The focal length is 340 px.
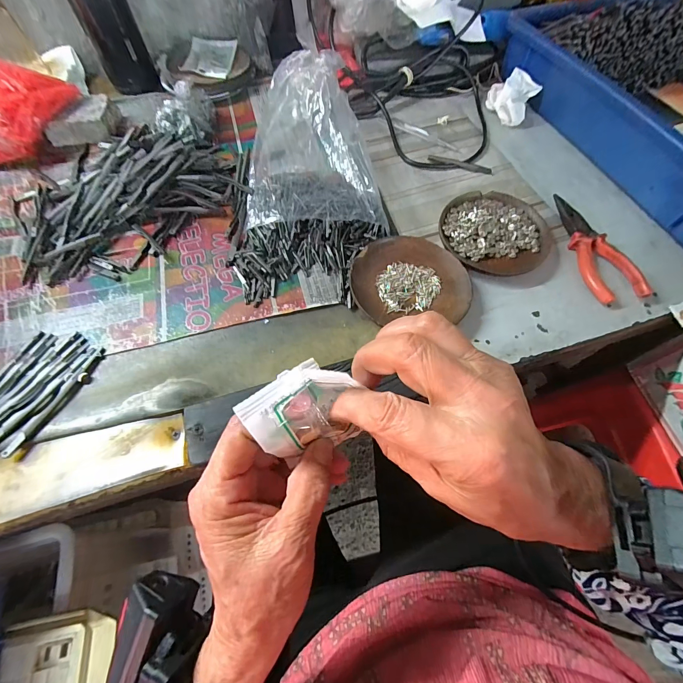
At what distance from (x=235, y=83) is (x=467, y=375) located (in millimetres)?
552

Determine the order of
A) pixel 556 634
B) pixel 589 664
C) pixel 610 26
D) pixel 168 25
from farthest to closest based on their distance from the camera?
pixel 168 25, pixel 610 26, pixel 556 634, pixel 589 664

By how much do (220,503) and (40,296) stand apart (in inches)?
12.48

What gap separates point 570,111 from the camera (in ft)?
1.45

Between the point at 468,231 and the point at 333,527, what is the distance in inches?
29.44

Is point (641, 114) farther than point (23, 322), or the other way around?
point (641, 114)

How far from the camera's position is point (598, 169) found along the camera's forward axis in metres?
0.43

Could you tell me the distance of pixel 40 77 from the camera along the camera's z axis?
1.310 ft

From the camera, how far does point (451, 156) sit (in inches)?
17.13

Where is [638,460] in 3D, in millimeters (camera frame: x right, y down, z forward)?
(391, 157, 445)

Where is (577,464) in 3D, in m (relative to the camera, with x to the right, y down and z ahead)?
(0.121, 0.063, 0.174)

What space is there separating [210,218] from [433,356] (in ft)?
1.09

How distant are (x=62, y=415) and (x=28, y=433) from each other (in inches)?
0.97

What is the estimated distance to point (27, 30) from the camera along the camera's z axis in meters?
0.46

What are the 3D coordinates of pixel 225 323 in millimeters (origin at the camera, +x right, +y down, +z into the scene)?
(-110, -17, 321)

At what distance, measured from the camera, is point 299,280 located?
343mm

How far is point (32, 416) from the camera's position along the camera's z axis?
272 millimetres

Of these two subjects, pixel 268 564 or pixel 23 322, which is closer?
pixel 268 564

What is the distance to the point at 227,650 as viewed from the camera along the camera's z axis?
0.16 m

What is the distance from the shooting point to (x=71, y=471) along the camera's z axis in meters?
0.25

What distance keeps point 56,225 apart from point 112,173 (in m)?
0.08

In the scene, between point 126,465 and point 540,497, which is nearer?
point 540,497

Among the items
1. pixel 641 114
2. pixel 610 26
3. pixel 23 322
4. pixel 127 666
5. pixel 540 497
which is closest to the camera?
pixel 540 497
